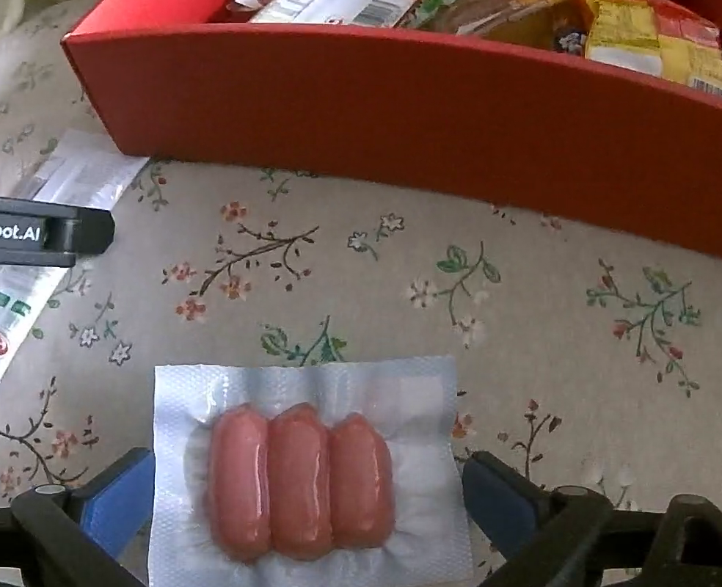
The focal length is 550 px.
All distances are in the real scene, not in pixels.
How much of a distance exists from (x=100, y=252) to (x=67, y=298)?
24mm

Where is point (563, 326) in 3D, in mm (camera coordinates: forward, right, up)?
(177, 69, -10)

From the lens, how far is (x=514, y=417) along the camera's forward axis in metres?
0.162

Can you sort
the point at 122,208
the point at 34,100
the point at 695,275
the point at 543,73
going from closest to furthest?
the point at 543,73 → the point at 695,275 → the point at 122,208 → the point at 34,100

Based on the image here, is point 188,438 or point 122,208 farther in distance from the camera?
point 122,208

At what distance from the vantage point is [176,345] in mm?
185

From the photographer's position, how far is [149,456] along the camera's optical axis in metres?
0.118

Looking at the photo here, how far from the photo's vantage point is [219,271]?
19.9 centimetres

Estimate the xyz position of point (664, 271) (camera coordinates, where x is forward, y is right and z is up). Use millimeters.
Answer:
(183, 114, 10)

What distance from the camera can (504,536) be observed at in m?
0.105

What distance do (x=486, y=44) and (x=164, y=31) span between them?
0.355ft

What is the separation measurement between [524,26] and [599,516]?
0.232 metres

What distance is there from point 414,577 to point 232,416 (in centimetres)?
6.4

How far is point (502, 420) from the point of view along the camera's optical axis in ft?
0.531

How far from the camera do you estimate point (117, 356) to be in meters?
0.186

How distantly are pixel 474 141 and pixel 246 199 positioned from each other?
0.093m

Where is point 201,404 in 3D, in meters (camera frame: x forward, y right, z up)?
(0.143, -0.043, -0.030)

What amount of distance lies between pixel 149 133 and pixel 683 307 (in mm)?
224

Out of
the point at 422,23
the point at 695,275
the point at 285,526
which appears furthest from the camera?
the point at 422,23

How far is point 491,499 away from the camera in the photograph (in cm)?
11.3

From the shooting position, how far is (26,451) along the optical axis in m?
0.171

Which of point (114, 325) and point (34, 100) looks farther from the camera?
point (34, 100)
